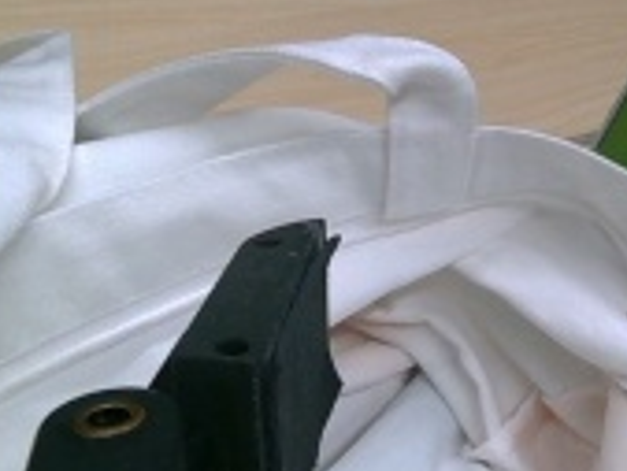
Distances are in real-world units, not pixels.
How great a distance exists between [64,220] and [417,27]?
0.318m

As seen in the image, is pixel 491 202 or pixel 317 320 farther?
pixel 491 202

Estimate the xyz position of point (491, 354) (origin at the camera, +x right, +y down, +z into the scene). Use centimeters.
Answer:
(5.7, 3.8, 25.0)

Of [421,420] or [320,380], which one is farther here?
[421,420]

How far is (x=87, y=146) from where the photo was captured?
0.211m

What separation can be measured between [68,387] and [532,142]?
12.7cm

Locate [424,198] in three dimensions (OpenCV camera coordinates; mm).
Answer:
(31, -10, 222)

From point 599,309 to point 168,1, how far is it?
28.1 centimetres

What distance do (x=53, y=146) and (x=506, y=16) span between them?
1.199 ft

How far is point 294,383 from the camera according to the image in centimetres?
9.1

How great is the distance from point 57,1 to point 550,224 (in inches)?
10.44

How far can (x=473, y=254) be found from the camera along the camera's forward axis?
236mm

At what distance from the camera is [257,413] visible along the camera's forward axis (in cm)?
8.1

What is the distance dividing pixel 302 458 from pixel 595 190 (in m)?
0.150

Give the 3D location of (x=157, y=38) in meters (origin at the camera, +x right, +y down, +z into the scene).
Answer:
(-0.069, -0.090, 0.394)

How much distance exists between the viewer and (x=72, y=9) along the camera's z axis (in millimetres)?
395

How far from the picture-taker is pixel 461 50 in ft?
1.497

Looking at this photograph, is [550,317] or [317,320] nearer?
[317,320]

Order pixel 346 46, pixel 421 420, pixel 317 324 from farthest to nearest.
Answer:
pixel 421 420, pixel 346 46, pixel 317 324

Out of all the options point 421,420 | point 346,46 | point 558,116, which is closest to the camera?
point 346,46

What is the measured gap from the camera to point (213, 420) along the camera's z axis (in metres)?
0.081

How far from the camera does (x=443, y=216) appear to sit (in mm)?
228

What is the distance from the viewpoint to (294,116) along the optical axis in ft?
0.737
